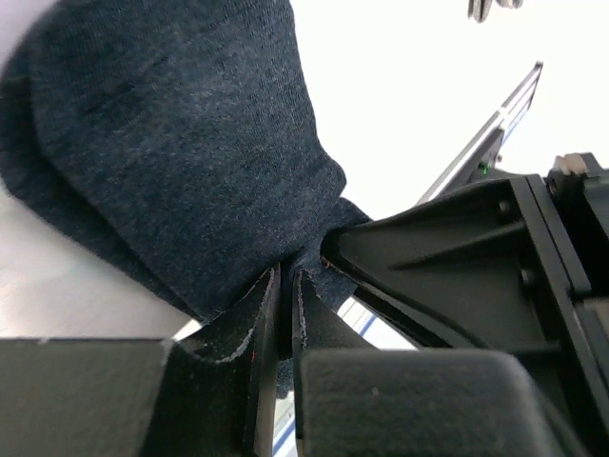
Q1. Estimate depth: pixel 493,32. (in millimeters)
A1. approximately 306 mm

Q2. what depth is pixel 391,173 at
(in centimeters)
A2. approximately 24.6 cm

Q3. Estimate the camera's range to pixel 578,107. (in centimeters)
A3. approximately 55.0 cm

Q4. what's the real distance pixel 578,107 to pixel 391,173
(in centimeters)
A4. approximately 48.9 cm

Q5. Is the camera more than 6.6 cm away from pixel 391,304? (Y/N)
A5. Y

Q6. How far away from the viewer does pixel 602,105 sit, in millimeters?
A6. approximately 529 mm

